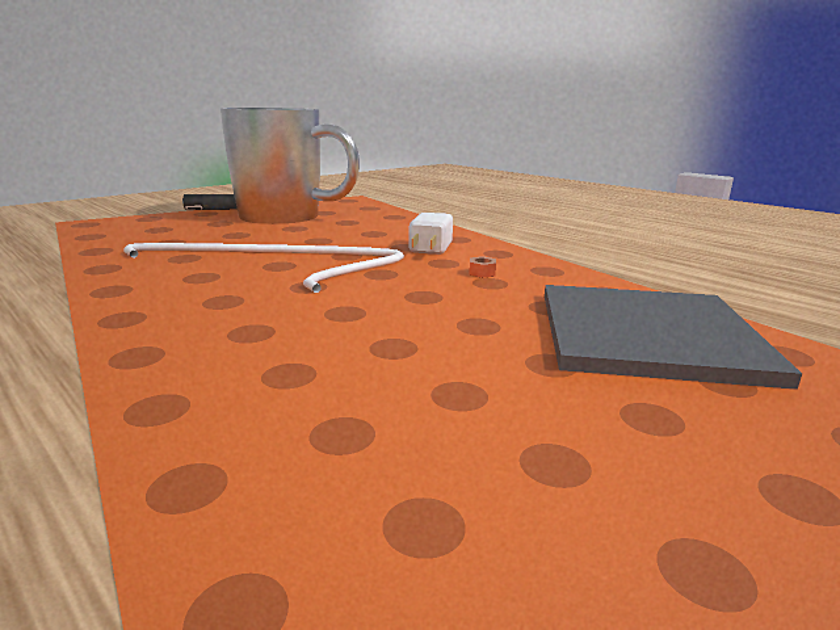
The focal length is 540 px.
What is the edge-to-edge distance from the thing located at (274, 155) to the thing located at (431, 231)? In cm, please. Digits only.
8.2
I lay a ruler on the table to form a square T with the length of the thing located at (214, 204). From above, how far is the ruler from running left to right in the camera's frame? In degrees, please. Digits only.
81
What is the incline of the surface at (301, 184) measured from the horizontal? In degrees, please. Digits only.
85
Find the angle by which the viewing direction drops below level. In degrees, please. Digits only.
22
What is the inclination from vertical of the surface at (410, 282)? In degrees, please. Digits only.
90
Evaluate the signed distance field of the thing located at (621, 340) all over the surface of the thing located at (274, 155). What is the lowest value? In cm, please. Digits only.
21.7
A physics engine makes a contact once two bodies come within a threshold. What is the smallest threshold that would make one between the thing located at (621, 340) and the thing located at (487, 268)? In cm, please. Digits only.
4.1
